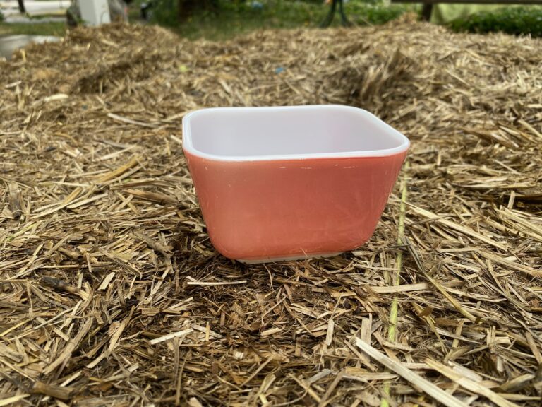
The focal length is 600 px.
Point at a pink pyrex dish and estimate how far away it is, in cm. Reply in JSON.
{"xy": [291, 177], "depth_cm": 27.9}
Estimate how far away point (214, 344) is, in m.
0.276
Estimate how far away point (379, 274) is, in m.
0.316
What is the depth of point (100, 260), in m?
0.314
